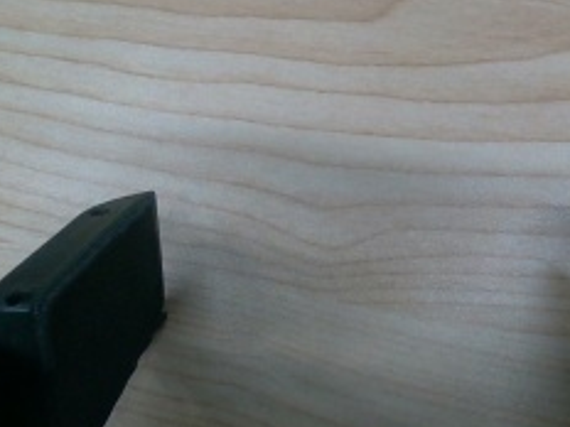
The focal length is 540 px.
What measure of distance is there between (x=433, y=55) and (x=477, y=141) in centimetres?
2.6

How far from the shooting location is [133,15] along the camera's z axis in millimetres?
139

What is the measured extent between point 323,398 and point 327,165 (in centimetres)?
4.8

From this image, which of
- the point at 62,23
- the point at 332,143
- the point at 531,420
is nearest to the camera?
the point at 531,420

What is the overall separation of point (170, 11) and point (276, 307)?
8.4 cm

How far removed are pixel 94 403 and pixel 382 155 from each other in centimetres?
7.3

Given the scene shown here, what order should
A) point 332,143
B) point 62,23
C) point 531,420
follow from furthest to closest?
point 62,23 → point 332,143 → point 531,420

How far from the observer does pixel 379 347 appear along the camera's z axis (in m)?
0.10

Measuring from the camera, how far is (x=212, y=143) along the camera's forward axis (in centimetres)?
11.9

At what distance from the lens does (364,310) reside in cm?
10.0

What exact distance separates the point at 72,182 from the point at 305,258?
0.05 m

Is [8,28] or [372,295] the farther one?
[8,28]

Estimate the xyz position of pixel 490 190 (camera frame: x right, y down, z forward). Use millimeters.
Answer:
(43, -5, 109)

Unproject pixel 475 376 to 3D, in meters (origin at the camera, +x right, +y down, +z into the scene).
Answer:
(0.034, 0.029, 0.093)

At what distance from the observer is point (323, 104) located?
0.12 metres

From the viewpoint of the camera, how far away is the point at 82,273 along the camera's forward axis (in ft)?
0.22

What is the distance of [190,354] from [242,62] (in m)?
0.07

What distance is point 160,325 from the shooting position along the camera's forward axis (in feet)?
0.33

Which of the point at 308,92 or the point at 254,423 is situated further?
the point at 308,92

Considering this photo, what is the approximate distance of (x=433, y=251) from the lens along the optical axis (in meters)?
0.10

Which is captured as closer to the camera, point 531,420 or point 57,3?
point 531,420

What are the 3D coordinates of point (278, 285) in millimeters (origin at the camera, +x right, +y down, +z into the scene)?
(-1, 14, 103)

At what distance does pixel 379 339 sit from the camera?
97 millimetres
